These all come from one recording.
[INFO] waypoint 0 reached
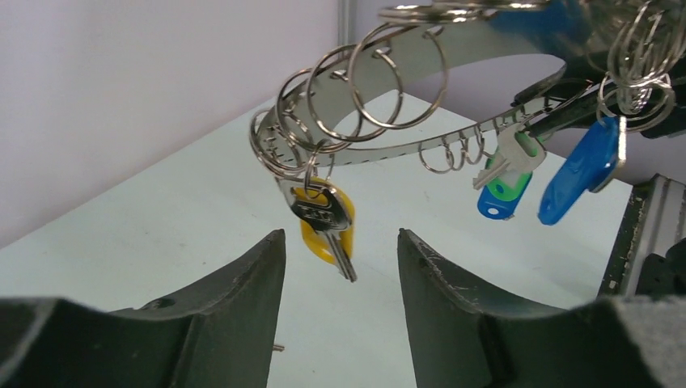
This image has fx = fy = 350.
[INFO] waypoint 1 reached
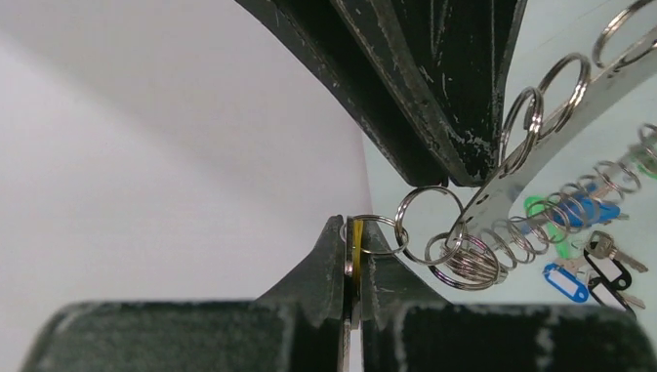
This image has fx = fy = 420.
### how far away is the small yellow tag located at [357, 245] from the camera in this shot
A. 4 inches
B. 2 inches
A.

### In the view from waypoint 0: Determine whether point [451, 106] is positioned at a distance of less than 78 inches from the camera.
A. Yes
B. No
A.

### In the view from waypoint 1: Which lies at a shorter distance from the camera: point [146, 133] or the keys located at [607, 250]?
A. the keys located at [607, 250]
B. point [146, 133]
A.

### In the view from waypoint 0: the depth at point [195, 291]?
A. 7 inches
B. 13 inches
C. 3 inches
C.

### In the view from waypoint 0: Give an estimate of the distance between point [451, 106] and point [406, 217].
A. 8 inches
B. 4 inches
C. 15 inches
C.

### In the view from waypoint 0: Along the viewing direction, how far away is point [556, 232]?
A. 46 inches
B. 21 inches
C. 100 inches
B.

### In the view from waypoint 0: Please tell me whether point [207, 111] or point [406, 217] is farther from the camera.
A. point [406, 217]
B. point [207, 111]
B.

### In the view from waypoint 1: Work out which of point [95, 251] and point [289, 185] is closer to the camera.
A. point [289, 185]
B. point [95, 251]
B.

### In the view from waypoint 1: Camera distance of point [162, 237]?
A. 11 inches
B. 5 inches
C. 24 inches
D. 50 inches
C.

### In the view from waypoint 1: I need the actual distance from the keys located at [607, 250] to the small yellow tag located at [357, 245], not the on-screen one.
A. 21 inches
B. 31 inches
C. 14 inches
C.

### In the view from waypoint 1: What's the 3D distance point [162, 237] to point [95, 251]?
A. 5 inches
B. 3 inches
B.

